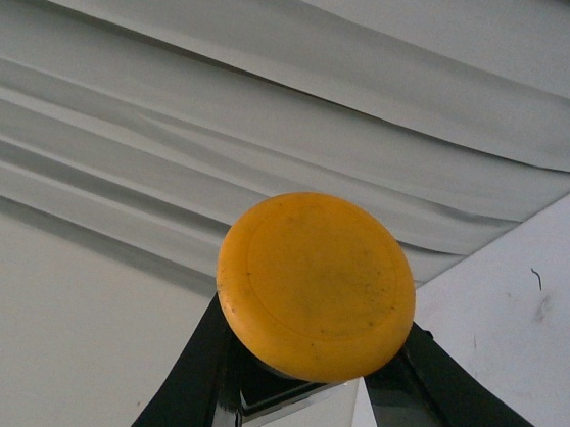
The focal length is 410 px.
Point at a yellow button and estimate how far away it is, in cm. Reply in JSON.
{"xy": [315, 284], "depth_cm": 7.0}
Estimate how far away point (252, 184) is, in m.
0.570
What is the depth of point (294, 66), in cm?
38.9
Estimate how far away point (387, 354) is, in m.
0.068
